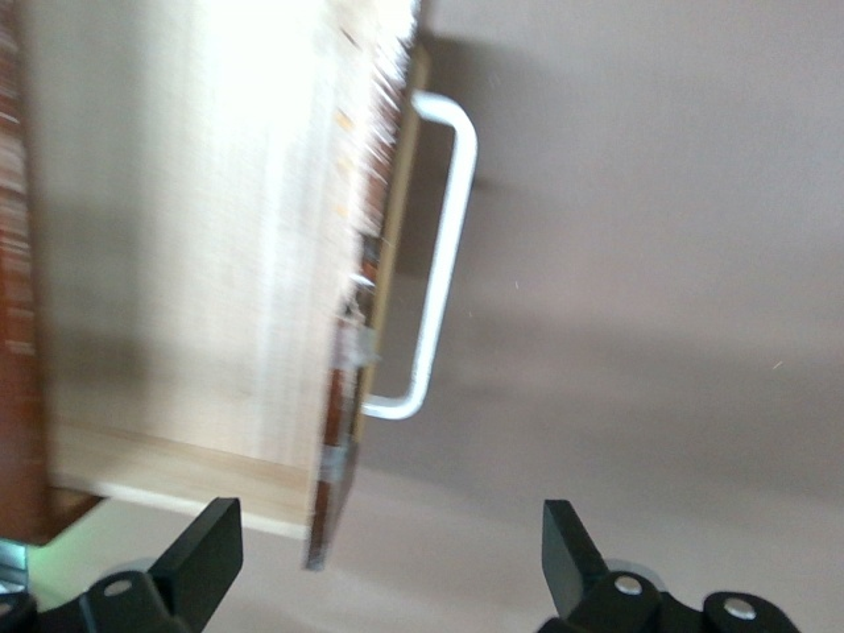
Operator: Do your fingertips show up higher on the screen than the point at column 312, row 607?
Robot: yes
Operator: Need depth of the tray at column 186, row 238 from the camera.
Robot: 297mm
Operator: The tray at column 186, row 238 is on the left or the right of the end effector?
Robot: left
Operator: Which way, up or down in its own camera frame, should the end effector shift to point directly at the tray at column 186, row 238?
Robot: up
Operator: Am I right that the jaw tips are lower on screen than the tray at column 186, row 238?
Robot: yes
